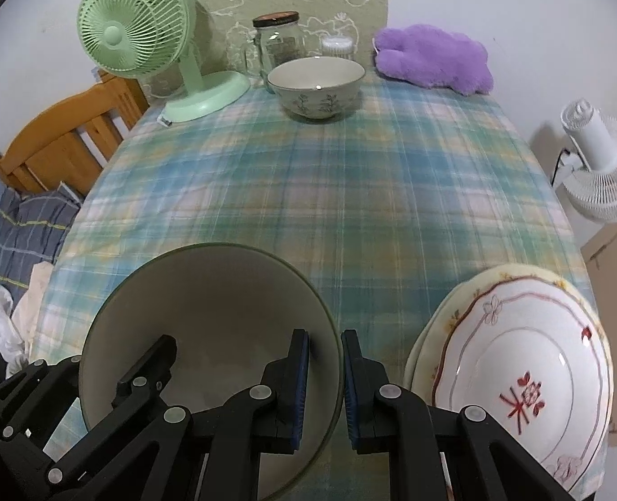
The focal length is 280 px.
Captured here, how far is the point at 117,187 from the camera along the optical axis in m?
0.34

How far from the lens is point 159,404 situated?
0.10 m

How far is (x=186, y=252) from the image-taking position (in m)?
0.13

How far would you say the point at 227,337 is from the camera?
0.15 meters

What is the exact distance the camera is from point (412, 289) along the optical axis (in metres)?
0.22

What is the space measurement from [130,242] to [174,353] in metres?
0.21

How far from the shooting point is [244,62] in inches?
18.83

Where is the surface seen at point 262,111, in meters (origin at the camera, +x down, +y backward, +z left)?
(-0.215, -0.386, 0.073)

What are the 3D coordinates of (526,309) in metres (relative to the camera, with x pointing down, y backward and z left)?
(0.041, -0.156, -0.162)

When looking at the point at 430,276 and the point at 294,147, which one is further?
the point at 294,147

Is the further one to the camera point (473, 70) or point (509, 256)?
point (473, 70)

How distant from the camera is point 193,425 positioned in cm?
6.4

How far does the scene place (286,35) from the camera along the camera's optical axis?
1.067ft

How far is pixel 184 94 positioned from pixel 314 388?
53.9cm

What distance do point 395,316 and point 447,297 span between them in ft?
0.16

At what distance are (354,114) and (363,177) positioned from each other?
0.443 ft

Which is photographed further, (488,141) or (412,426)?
(488,141)

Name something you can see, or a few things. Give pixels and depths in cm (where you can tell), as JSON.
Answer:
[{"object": "glass jar", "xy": [279, 41]}, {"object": "small floral bowl", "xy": [315, 89], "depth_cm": 27.9}, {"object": "plaid tabletop", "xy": [324, 185], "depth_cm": 28.9}]
